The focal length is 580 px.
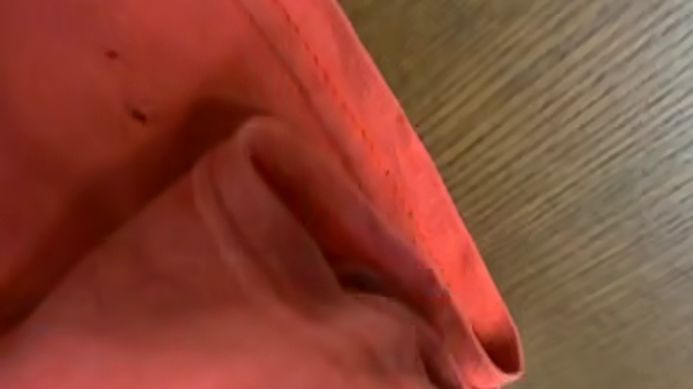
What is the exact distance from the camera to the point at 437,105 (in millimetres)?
111

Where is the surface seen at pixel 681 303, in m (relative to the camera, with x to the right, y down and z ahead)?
(0.075, 0.024, 0.119)

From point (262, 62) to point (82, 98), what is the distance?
0.037m

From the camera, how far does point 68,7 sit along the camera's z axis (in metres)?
0.111

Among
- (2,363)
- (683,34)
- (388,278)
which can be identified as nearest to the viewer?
(683,34)

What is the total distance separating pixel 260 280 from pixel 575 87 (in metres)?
0.074

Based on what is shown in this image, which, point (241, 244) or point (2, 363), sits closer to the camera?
point (241, 244)

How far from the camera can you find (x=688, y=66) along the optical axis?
0.100m

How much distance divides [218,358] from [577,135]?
0.091 metres

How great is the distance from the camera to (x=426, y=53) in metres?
0.108

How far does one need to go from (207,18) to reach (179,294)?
0.188 feet

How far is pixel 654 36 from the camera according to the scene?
0.099 m

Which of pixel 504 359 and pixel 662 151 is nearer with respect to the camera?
pixel 662 151

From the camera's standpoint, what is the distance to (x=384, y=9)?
4.17 inches

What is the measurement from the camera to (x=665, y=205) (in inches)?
4.38

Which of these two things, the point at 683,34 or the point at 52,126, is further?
the point at 52,126

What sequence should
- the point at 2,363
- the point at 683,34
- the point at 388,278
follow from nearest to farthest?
the point at 683,34 → the point at 388,278 → the point at 2,363

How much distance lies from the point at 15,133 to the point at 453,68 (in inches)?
3.49

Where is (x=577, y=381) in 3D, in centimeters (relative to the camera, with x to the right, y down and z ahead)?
(5.6, 4.5, 13.2)

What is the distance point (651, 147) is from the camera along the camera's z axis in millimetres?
107

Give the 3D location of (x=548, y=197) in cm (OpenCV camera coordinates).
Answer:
(4.2, 0.1, 11.5)

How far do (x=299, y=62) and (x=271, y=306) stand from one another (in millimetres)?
51

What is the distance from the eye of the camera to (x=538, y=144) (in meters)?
0.111
